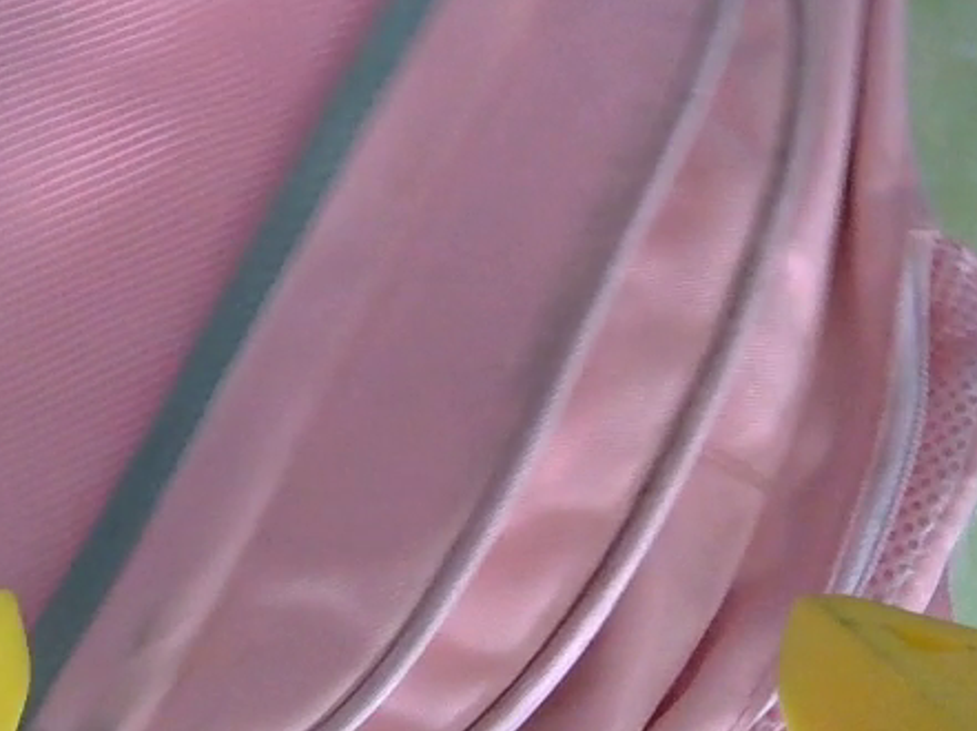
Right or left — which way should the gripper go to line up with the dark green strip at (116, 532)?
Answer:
left
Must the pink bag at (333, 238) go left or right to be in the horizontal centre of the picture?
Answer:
right
